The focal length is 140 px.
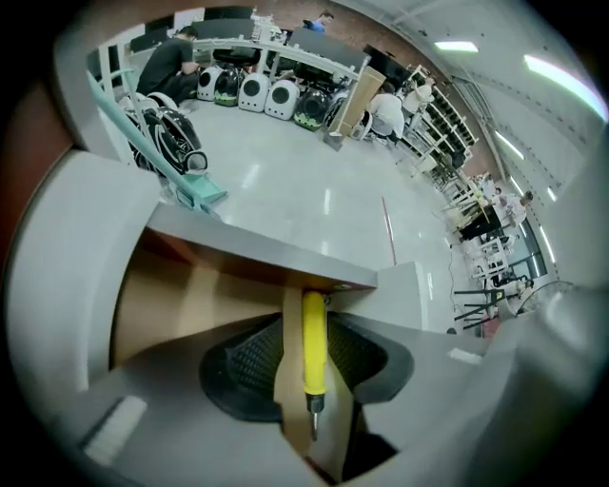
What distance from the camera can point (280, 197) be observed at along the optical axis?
86.4 cm

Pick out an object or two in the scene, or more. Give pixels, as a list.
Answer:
- yellow screwdriver (314, 355)
- open drawer (181, 297)

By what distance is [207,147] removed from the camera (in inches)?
32.48

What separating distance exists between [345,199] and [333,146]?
0.757m

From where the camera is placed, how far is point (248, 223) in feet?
2.383

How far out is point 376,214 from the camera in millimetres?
1156

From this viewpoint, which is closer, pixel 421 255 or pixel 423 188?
pixel 421 255

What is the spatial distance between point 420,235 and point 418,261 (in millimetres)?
383

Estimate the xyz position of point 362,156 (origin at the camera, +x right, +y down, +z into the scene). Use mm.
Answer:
(721, -1079, 1547)

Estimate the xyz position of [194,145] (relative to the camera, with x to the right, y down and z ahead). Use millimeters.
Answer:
(-596, -535, 573)

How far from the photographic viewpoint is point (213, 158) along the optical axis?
0.806 metres

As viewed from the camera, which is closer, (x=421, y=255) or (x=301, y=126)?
(x=421, y=255)

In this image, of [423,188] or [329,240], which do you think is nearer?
[329,240]

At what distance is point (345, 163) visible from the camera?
4.344 feet

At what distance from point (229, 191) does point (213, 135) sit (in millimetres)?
673

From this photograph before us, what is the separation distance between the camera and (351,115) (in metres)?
1.175

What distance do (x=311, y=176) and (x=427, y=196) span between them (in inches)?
94.13

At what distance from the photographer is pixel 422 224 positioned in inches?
57.88
